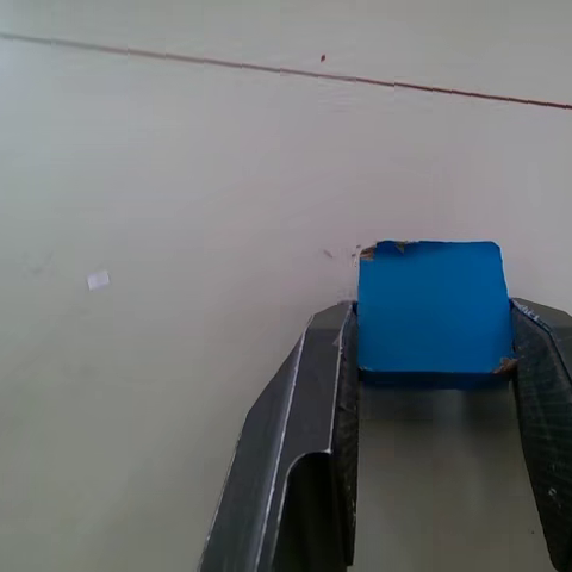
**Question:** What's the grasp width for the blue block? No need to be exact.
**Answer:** 3 cm

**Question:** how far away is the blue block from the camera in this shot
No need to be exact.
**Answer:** 10 cm

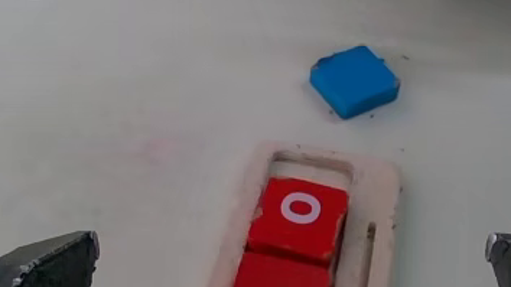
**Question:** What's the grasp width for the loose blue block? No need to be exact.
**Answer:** 3 cm

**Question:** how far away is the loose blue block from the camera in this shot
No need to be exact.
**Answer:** 25 cm

